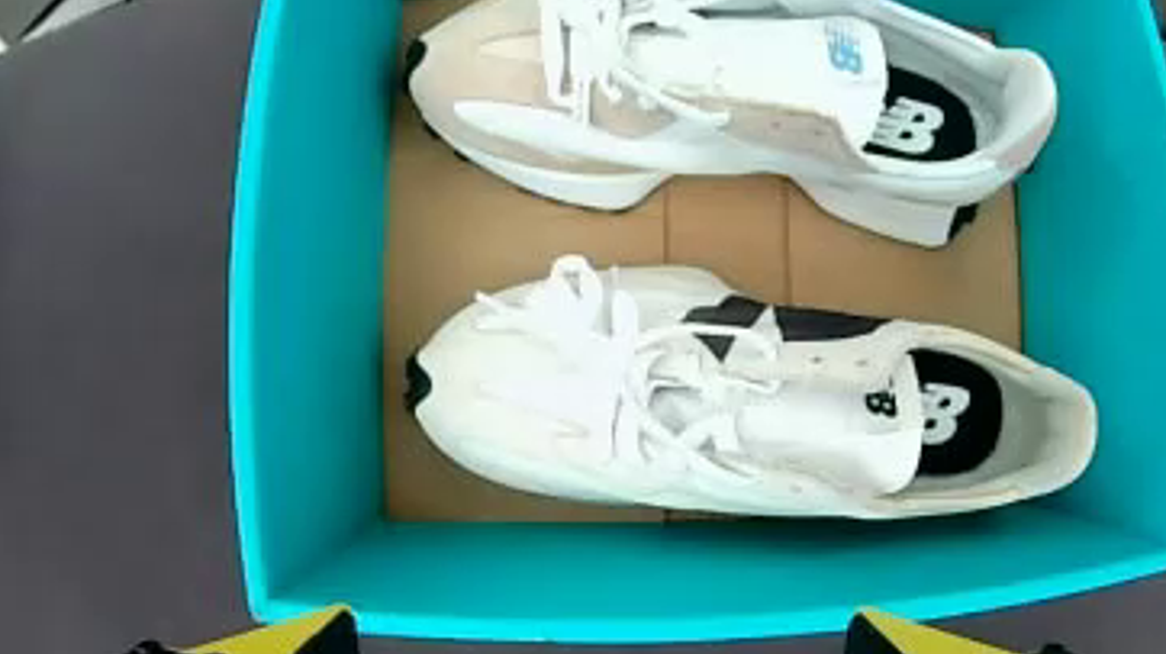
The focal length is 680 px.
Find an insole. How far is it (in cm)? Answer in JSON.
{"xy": [926, 127], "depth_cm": 28.7}
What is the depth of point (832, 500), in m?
0.240
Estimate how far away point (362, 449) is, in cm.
30.5
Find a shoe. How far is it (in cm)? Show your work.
Location: (661, 388)
Endpoints: (740, 514), (759, 305)
Span in pixels = sqrt((759 - 740)^2 + (514 - 305)^2) = 210 px
Actual span: about 8.3 cm
Depth = focal length * actual span / span in pixels = 680 * 8.3 / 210 = 26.9 cm
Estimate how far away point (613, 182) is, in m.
0.302
